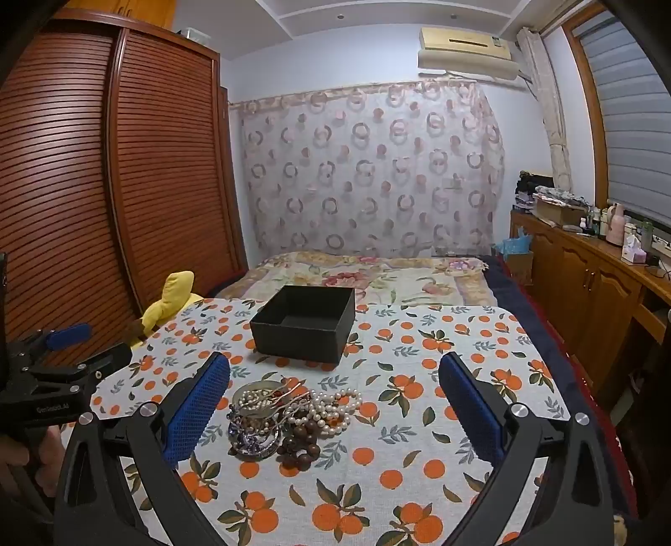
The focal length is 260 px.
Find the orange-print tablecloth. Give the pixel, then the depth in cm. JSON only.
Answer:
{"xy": [420, 420], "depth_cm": 23.9}

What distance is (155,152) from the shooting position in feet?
2.573

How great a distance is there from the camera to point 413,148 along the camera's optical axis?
1.817 metres

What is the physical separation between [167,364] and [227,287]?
3.015 ft

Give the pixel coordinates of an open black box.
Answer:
(304,324)

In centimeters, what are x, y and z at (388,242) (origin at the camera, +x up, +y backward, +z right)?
(35.7, -217.2, 47.3)

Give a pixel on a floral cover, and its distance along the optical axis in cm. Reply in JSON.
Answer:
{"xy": [369, 277], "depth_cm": 131.2}

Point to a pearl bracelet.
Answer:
[336,403]

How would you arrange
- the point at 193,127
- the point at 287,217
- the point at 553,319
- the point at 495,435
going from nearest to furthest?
the point at 495,435, the point at 193,127, the point at 553,319, the point at 287,217

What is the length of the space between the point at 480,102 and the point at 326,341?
2.305 metres

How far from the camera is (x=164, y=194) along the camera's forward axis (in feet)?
2.893

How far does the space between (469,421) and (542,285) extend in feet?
6.178

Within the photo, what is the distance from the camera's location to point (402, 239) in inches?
84.14

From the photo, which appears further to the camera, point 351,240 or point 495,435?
point 351,240

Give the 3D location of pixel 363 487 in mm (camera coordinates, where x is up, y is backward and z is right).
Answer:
(-181, -177, 27)

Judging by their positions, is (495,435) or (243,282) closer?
(495,435)

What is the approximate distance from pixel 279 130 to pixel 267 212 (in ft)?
2.543

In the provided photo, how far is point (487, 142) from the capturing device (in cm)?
161.5

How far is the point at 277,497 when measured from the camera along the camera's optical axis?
17.0 centimetres

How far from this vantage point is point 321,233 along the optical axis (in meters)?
2.260

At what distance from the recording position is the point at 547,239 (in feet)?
4.211
